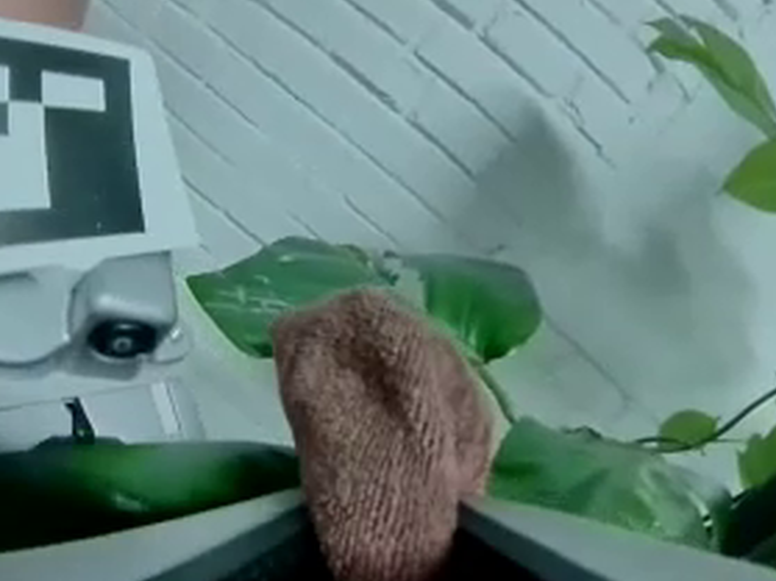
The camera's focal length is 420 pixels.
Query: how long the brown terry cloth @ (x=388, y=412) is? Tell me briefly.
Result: Taking its longest dimension, the brown terry cloth @ (x=388, y=412) measures about 68 mm.
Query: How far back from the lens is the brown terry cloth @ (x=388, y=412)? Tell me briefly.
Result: In camera coordinates, the brown terry cloth @ (x=388, y=412) has a depth of 88 mm.
